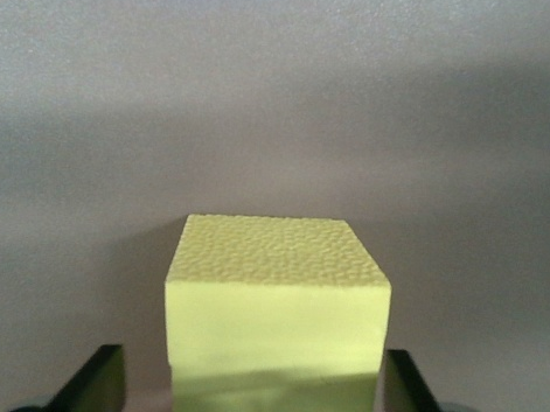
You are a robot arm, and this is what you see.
Operator: Relative move from jaws to the yellow block located at (275, 355)?
Robot: right by 0.3 inches, up by 1.0 inches and back by 1.7 inches
